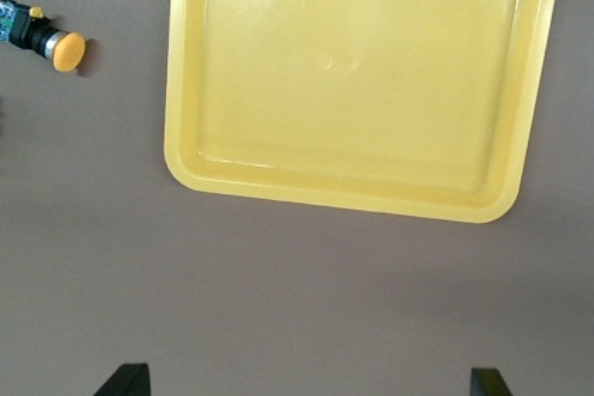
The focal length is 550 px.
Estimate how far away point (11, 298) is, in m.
0.570
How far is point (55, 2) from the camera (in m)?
0.506
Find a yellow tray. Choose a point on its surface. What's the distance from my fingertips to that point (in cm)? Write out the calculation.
Where the fingertips would meet: at (315, 379), depth ~ 16.4 cm
Yellow tray: at (358, 45), depth ~ 50.9 cm
Ahead = object depth - fingertip depth = 50.9 - 16.4 = 34.5 cm
Right of the fingertips ~ 1.7 cm
Down from the fingertips ~ -18.6 cm
Straight-line distance = sqrt(ahead**2 + right**2 + down**2) = sqrt(34.5**2 + 1.7**2 + (-18.6)**2) = 39.2 cm
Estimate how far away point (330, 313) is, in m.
0.568
